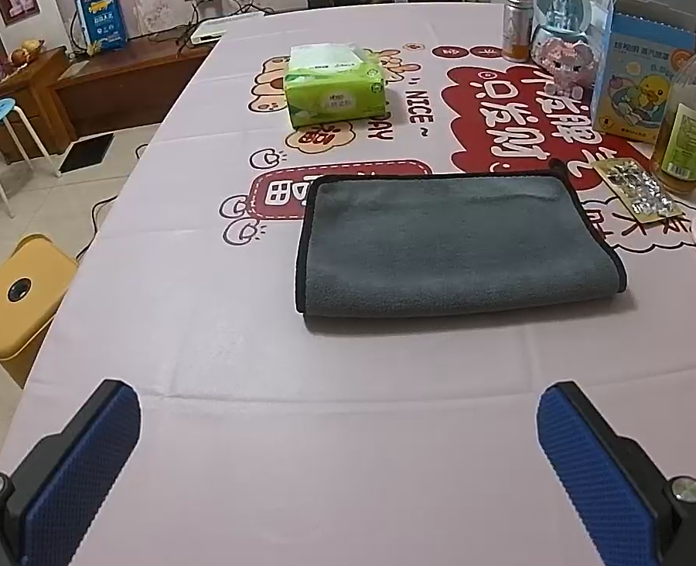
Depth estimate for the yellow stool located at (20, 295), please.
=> The yellow stool located at (20, 295) sits about 89.4 centimetres away.
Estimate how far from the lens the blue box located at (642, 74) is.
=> Approximately 48.3 centimetres.
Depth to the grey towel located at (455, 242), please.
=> 44.6 centimetres or so.
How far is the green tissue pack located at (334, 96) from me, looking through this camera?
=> The depth is 59.9 centimetres.
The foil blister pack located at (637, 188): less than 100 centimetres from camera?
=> yes
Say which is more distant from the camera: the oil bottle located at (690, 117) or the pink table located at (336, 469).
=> The oil bottle sits farther back.
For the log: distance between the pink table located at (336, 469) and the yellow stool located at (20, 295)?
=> approx 92.7 centimetres
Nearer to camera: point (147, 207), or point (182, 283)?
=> I'd say point (182, 283).
